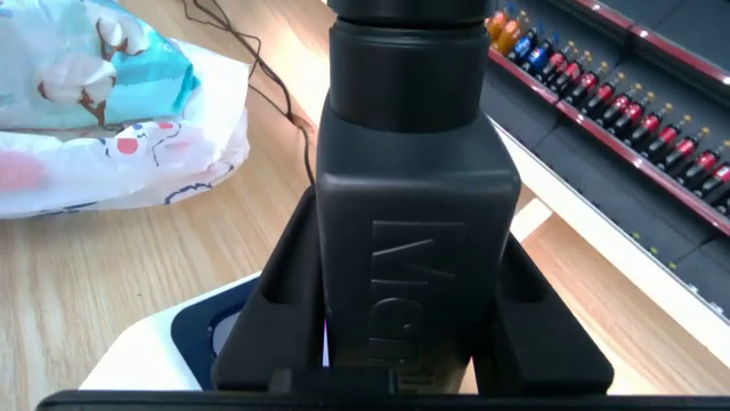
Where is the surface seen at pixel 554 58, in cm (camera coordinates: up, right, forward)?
(66.2, 85.6, 169.1)

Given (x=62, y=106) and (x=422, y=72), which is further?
(x=62, y=106)

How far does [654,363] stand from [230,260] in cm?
35.4

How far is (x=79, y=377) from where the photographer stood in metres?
0.171

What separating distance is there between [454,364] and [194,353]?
10.7cm

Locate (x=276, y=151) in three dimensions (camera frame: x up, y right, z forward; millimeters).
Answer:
(62, -99, 427)

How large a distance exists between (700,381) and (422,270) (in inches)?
14.34

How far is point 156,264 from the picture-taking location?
9.36 inches

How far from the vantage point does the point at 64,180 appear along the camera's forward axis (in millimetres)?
184

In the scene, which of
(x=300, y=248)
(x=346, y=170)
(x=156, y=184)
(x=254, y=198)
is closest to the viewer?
(x=346, y=170)

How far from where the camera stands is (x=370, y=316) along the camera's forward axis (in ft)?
0.263

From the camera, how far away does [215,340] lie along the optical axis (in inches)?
6.08

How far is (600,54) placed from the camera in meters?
1.618

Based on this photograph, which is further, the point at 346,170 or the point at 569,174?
the point at 569,174

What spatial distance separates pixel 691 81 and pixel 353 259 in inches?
74.97

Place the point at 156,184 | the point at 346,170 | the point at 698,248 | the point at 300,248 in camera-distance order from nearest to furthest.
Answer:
1. the point at 346,170
2. the point at 300,248
3. the point at 156,184
4. the point at 698,248

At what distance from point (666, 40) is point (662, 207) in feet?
2.081

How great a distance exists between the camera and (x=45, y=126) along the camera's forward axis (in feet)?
0.842

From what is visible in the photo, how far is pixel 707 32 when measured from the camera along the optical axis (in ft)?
4.673

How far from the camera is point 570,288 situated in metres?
0.370

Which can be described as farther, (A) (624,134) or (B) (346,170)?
(A) (624,134)

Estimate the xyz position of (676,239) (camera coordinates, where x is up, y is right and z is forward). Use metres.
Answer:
(-0.126, 1.201, 1.449)

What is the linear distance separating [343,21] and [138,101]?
11.41 inches
